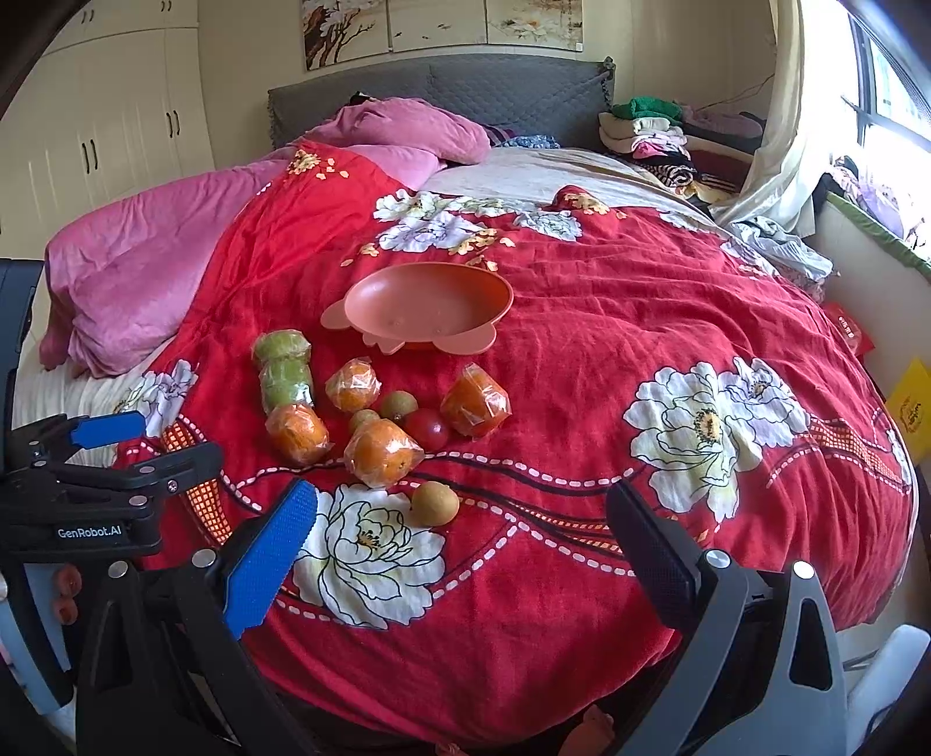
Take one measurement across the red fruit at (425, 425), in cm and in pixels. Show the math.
Actual size ≈ 3.0 cm
Edge pixels: (412, 412), (445, 445)
Size in pixels = √((445 − 412)² + (445 − 412)²) = 47 px
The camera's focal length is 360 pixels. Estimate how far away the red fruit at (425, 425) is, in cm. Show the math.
Depth = focal length × actual size ÷ size in pixels = 360 × 3.0 ÷ 47 = 23.0 cm
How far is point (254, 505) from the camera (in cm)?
19.0
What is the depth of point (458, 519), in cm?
18.6
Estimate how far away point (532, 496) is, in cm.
19.3
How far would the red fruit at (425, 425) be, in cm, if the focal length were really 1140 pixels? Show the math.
Depth = focal length × actual size ÷ size in pixels = 1140 × 3.0 ÷ 47 = 72.8 cm
